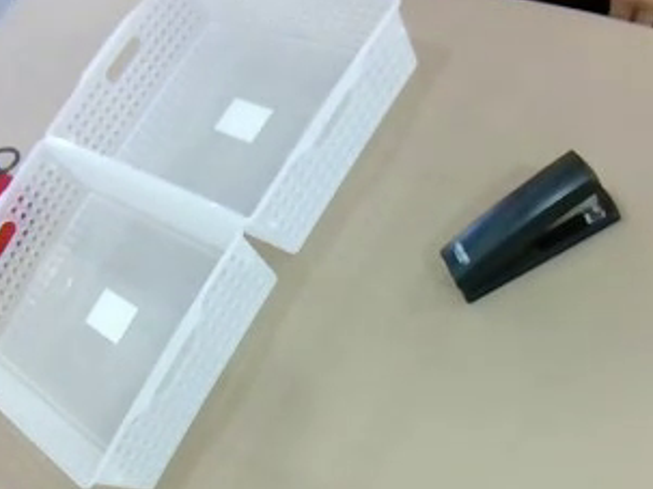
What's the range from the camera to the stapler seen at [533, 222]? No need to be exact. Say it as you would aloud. nineteen inches
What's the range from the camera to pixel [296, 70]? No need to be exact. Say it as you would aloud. twenty-eight inches
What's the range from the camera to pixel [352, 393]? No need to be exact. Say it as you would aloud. twenty-one inches
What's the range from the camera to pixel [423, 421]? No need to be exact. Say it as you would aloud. twenty inches
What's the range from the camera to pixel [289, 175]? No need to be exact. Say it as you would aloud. twenty-two inches
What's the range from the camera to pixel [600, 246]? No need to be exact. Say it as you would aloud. twenty inches
